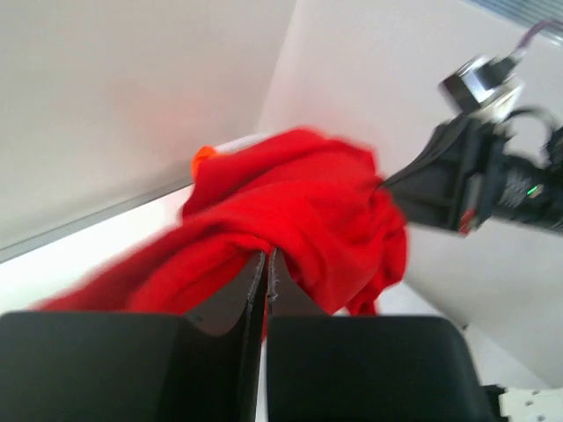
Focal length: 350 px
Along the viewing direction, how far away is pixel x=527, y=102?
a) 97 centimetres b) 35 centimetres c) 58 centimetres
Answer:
c
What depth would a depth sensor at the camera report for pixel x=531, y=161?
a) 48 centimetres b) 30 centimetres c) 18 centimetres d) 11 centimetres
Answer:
b
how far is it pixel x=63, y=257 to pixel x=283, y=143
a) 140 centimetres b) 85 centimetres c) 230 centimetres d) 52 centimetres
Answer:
d
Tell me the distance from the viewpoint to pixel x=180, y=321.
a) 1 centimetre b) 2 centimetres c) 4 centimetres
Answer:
c
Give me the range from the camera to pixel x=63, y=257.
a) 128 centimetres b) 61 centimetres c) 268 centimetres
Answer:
b
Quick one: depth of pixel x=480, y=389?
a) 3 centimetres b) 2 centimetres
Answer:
a
